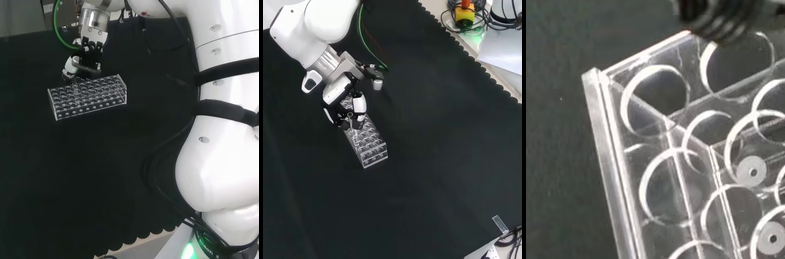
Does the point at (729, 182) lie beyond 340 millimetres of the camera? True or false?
false
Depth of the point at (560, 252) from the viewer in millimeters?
268 millimetres
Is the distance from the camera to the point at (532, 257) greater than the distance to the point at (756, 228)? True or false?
true
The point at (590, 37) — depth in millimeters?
293 millimetres
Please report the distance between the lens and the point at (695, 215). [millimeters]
212 millimetres
